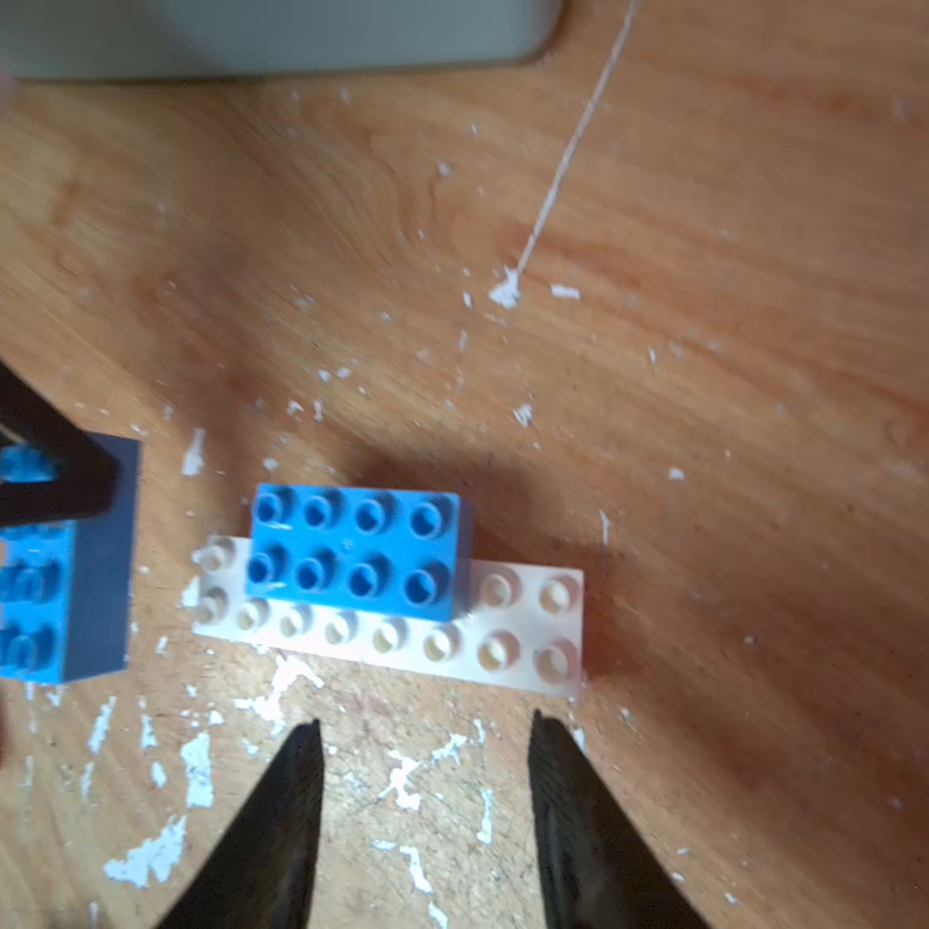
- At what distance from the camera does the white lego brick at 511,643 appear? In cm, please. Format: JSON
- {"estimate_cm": 15.0}
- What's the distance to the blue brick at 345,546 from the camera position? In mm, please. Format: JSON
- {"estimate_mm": 150}
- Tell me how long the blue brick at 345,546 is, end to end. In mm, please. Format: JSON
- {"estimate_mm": 67}
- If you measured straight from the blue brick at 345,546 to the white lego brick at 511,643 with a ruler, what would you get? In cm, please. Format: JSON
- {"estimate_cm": 5.4}
